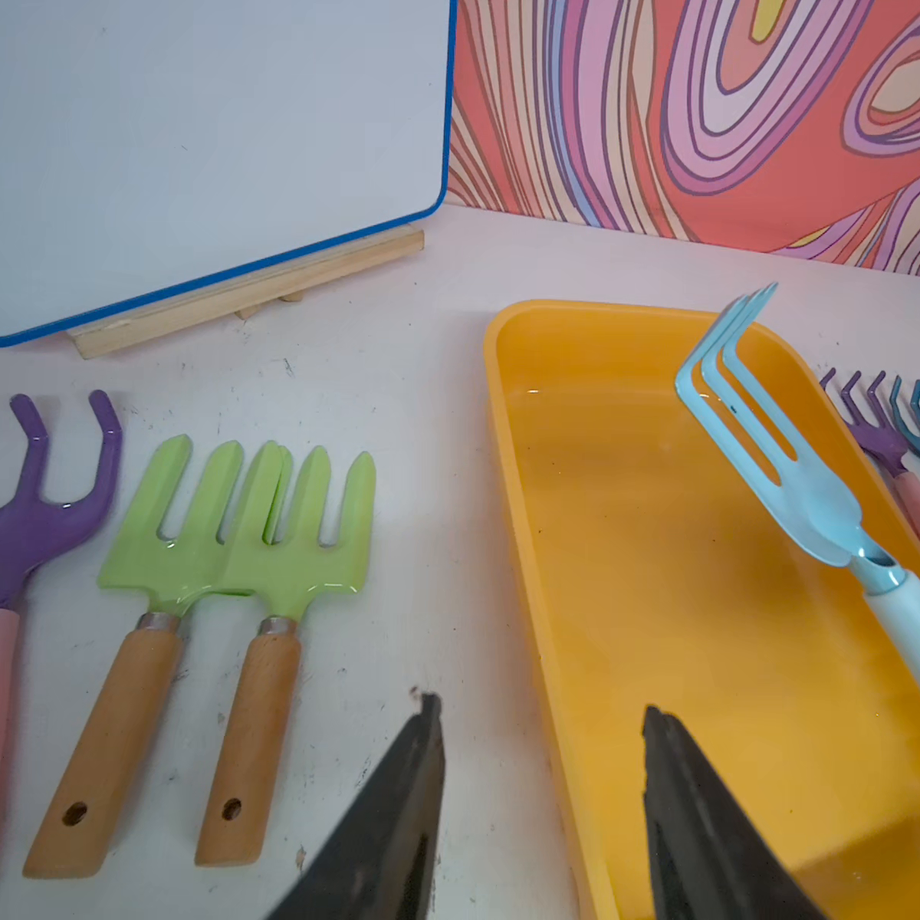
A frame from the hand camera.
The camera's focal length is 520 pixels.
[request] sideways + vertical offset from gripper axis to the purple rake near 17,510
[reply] 25.2 centimeters to the left, 4.8 centimeters down
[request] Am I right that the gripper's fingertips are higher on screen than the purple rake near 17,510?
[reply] no
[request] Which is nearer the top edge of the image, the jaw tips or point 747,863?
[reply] the jaw tips
